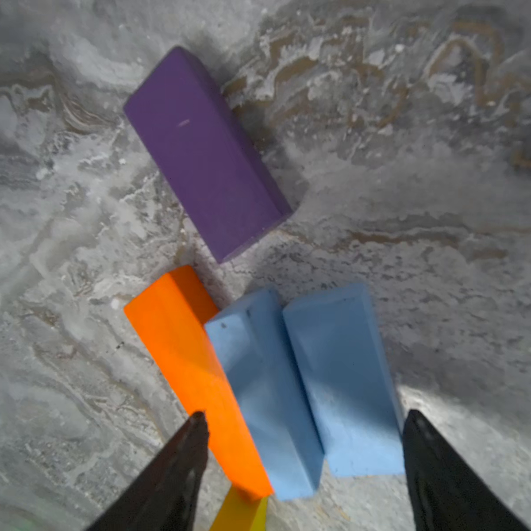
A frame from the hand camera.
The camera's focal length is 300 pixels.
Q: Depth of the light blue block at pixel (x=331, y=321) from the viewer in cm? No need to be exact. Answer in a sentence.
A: In this image, the depth of the light blue block at pixel (x=331, y=321) is roughly 9 centimeters.
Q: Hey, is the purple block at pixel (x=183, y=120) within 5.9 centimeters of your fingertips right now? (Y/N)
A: N
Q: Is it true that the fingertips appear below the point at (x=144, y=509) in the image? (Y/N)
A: N.
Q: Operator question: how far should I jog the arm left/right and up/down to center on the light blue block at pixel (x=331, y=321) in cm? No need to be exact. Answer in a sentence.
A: Relative to where the gripper currently aims, the light blue block at pixel (x=331, y=321) lies 1 centimeter right and 3 centimeters up.
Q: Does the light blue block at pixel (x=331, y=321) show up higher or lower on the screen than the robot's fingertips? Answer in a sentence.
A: In the camera image, the light blue block at pixel (x=331, y=321) appears higher than the robot's fingertips.
